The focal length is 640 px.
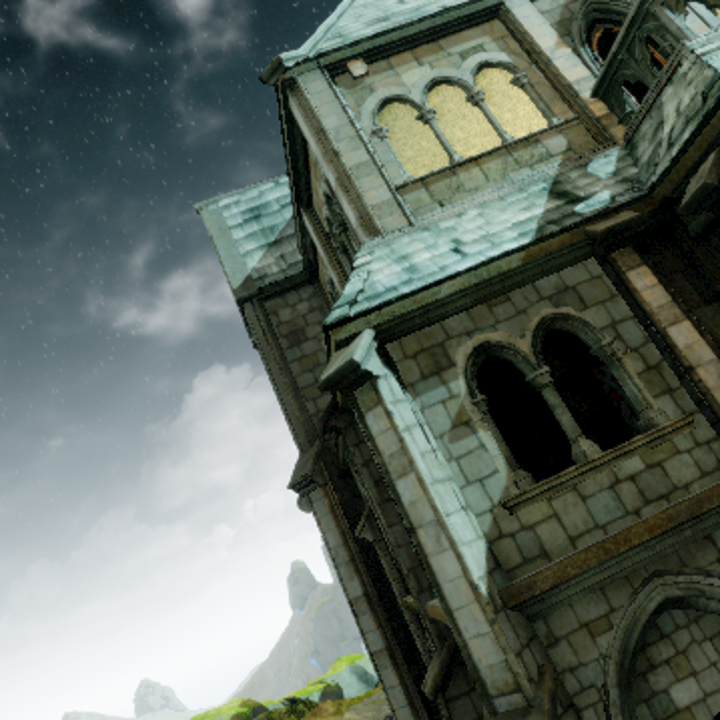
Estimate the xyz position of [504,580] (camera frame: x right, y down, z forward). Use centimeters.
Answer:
(156, 235, 780)

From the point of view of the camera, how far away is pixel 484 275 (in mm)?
8669

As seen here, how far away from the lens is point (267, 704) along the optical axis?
3733 cm

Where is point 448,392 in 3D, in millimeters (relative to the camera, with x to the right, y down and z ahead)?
(1095, 332, 8508)

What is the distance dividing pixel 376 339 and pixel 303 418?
403 inches

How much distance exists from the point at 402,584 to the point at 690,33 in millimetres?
12150

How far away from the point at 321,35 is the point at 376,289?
751 cm

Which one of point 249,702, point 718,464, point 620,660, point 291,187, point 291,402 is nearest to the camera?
point 620,660

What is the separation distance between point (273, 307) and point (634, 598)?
13.6 metres

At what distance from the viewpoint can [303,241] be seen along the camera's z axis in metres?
17.1

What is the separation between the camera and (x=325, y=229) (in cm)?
1496

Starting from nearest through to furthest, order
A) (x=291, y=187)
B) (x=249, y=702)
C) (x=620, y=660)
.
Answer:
(x=620, y=660), (x=291, y=187), (x=249, y=702)

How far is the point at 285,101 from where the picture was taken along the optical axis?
1171cm

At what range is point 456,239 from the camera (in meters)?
9.55

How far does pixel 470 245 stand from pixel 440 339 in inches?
61.3

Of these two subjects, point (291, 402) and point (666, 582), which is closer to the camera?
point (666, 582)

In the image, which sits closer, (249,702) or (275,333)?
(275,333)

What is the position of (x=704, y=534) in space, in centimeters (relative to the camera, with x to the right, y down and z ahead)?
(386, 186, 805)

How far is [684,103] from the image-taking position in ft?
27.5

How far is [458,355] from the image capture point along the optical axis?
28.4 ft

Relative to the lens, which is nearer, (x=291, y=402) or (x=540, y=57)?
(x=540, y=57)

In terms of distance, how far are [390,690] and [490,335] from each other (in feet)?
36.3

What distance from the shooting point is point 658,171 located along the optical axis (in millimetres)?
8710
